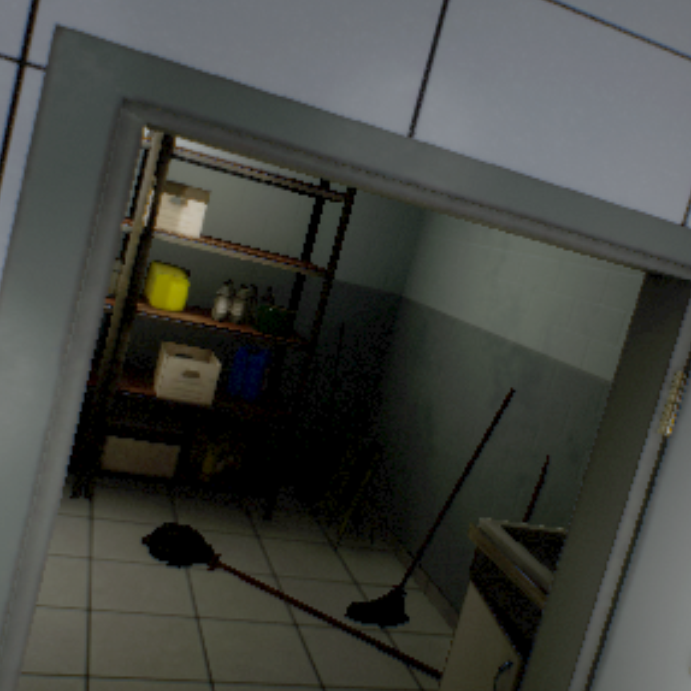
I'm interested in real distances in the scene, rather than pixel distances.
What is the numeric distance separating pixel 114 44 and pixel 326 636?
315 centimetres

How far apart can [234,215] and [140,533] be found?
2218mm

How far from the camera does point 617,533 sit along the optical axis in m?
2.16

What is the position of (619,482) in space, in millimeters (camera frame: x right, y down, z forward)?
(781, 386, 2187)

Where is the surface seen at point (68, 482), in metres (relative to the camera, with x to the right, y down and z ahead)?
(-1.74, 0.86, 4.92)

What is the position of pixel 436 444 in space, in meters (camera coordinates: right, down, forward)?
(0.59, 0.62, 4.91)

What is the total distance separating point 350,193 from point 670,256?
3.04 m

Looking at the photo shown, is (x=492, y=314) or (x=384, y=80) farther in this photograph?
(x=492, y=314)

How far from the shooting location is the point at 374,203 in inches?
223

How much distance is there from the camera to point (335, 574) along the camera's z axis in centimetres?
461

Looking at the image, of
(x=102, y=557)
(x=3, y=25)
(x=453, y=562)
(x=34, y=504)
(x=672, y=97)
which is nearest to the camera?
(x=3, y=25)

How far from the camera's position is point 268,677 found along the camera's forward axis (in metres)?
3.42

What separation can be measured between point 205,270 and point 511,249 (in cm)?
215

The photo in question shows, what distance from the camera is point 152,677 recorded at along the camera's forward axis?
322cm

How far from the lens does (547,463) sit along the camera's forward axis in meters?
3.80

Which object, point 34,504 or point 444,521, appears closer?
point 34,504

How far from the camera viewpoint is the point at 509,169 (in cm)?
181

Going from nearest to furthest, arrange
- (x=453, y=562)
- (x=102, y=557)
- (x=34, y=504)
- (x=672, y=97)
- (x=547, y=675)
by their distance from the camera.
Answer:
(x=34, y=504), (x=672, y=97), (x=547, y=675), (x=102, y=557), (x=453, y=562)

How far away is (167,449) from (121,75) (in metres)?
3.56

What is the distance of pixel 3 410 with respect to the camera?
1586 mm

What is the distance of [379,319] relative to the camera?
231 inches

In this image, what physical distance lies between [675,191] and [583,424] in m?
1.80

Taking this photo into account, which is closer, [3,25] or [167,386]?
[3,25]
